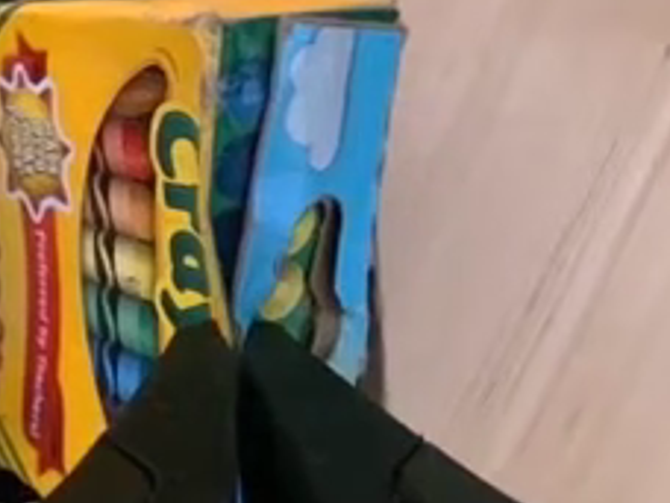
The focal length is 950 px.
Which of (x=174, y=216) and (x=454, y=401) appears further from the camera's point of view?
(x=454, y=401)

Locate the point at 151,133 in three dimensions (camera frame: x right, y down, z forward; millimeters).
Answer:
(-22, -14, 109)

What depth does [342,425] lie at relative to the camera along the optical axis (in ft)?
0.265

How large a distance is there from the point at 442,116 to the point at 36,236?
0.389 feet

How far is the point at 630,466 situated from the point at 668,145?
0.250ft

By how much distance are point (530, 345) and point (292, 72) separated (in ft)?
0.466

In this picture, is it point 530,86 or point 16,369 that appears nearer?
point 16,369

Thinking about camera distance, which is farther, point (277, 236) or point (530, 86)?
point (530, 86)

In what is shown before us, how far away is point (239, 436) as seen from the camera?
0.088 metres

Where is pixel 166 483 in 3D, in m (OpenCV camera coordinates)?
(-0.012, 0.017, 0.068)

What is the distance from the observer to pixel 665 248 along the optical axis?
238 millimetres

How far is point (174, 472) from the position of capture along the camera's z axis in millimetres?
70

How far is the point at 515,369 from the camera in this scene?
9.27 inches

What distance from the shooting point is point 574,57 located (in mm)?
226

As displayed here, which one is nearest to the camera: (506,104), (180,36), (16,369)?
(180,36)

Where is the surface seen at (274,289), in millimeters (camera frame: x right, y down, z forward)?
(-7, 4, 112)

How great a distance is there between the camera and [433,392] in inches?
9.14

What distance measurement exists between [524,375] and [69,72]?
150mm

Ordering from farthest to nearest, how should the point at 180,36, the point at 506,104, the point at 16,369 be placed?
the point at 506,104 → the point at 16,369 → the point at 180,36

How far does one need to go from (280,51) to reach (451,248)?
126 mm

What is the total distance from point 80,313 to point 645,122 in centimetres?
15.5

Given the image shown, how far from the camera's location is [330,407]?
0.084 metres

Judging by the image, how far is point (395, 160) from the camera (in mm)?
221
